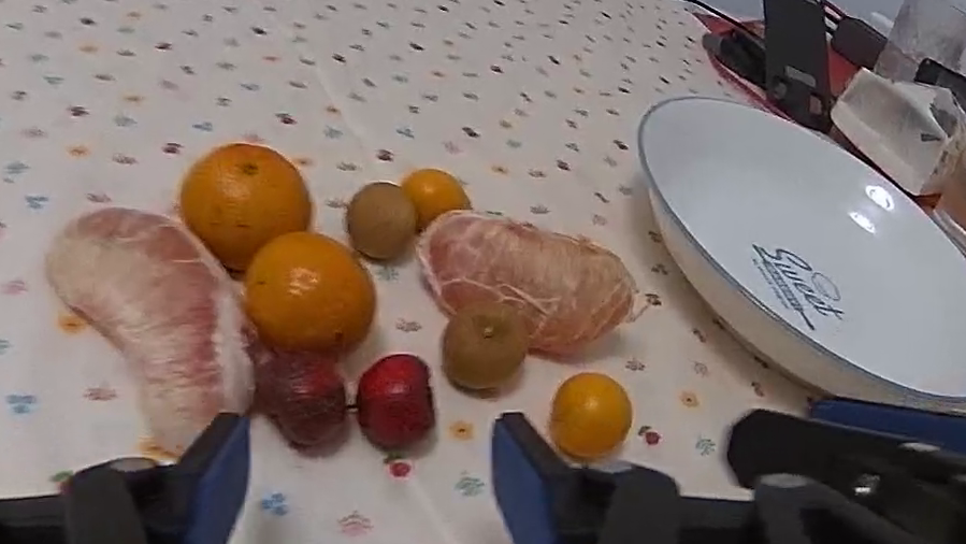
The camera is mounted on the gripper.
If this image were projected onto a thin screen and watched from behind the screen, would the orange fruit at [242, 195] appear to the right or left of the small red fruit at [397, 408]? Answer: right
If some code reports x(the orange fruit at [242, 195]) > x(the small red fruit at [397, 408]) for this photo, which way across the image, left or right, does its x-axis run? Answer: left
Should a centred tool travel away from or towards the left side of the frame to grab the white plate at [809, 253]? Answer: away from
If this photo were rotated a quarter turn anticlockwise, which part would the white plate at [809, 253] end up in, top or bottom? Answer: top
